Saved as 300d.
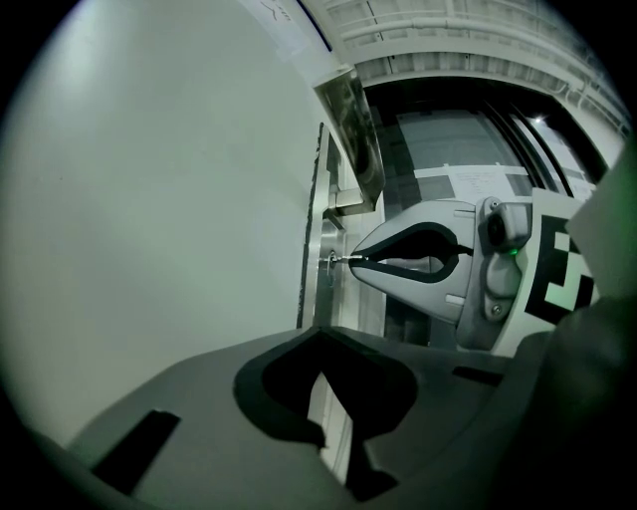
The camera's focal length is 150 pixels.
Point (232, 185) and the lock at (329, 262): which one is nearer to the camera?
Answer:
point (232, 185)
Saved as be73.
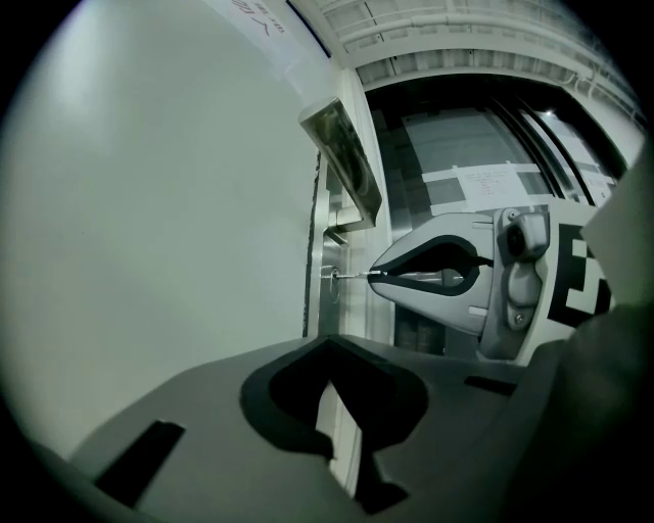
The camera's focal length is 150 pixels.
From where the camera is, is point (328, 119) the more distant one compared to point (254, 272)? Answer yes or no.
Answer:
No.
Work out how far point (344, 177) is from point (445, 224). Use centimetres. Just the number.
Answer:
9.0
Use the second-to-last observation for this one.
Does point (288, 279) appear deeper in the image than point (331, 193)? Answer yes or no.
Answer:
No.
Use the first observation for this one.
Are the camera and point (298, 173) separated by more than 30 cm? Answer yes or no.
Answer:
No.
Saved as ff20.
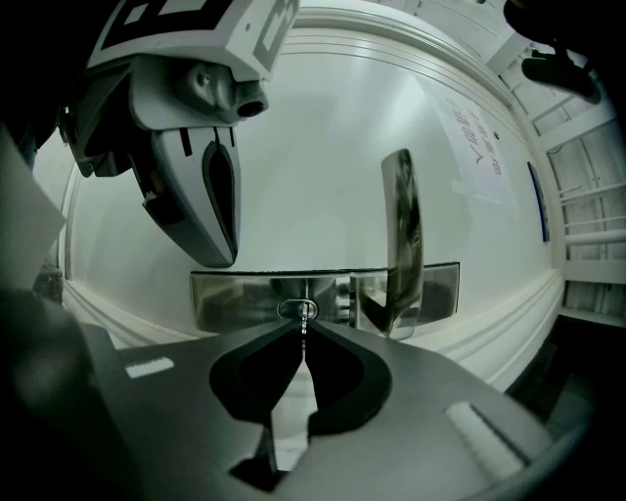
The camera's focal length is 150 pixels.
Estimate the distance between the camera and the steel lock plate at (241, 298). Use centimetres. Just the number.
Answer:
13.5
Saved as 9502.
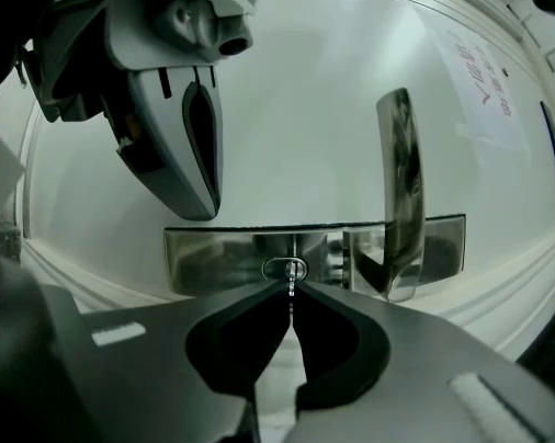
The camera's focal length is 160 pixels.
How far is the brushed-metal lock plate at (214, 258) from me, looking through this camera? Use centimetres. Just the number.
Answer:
15.1
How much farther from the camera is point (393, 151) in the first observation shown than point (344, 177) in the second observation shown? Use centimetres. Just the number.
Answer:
56.2
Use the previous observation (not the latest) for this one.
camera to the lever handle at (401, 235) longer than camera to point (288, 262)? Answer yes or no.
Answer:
No.
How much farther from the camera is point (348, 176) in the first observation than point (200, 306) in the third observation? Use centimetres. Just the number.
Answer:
10.0
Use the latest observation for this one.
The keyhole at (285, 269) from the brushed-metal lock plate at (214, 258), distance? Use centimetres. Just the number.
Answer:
6.6
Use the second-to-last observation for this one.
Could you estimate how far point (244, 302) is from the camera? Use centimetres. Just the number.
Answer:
13.5
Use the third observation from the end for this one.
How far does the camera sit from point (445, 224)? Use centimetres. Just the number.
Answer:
10.8
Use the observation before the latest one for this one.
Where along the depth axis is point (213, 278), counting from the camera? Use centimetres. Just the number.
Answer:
14.0
